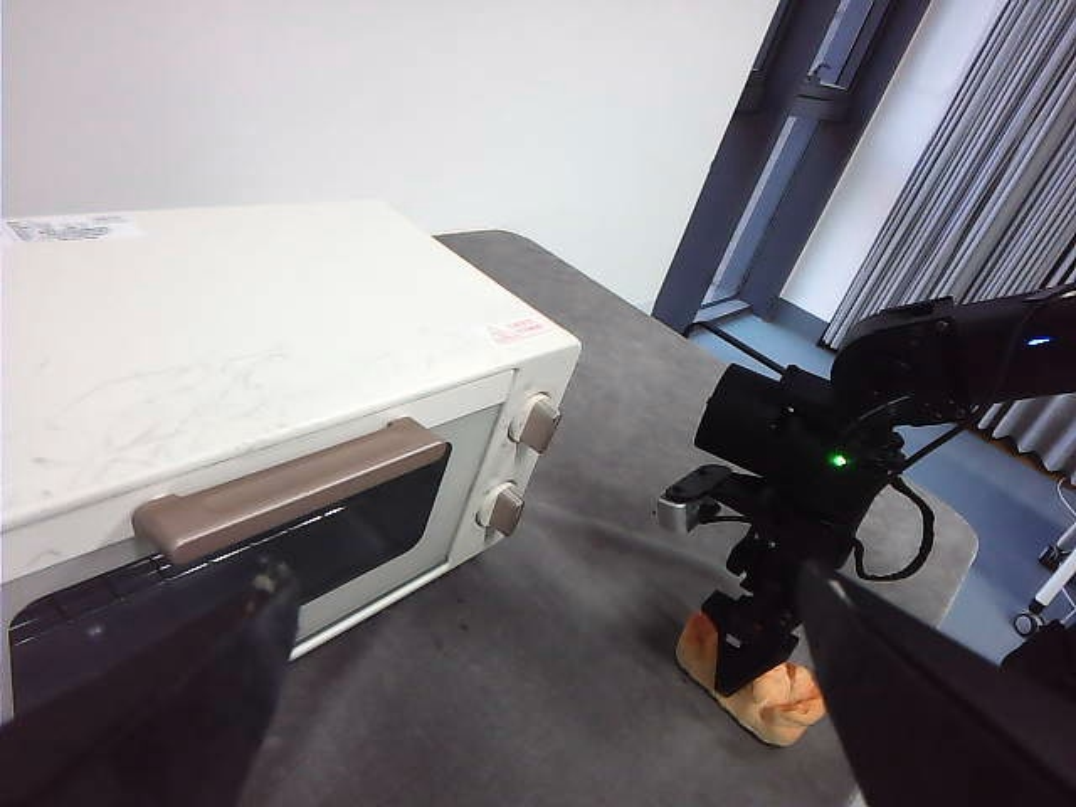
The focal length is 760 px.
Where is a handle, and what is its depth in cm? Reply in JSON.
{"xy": [288, 488], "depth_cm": 30.9}
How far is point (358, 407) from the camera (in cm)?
34.8
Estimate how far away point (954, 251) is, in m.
3.205
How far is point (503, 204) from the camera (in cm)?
118.3
